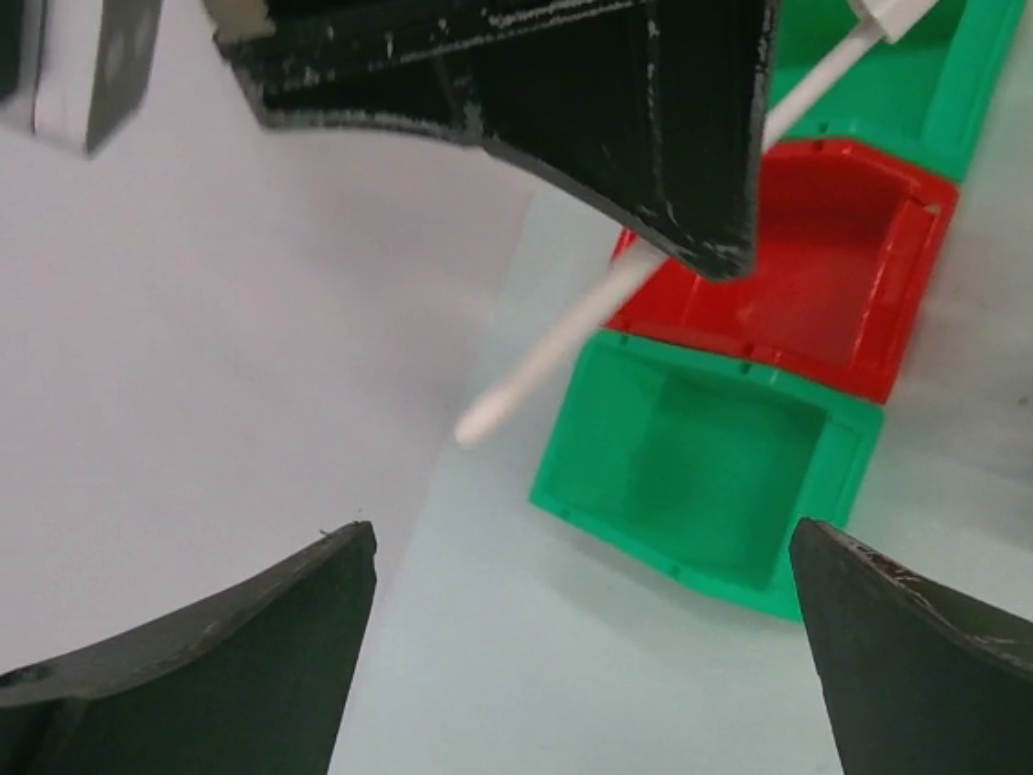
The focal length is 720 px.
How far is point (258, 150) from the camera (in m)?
0.51
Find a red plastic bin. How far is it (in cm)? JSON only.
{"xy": [854, 222], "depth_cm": 42.3}
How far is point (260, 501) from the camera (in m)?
0.58
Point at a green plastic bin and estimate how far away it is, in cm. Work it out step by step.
Position in the image: (688, 456)
Opposite edges: (560, 414), (844, 519)
Size in the image = √((844 - 560)² + (519 - 414)²) = 303 px
Real size ≈ 19.0 cm
Distance from the camera = focal length × real size / size in the image = 720 × 19.0 / 303 = 45.1 cm
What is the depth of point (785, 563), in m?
0.38
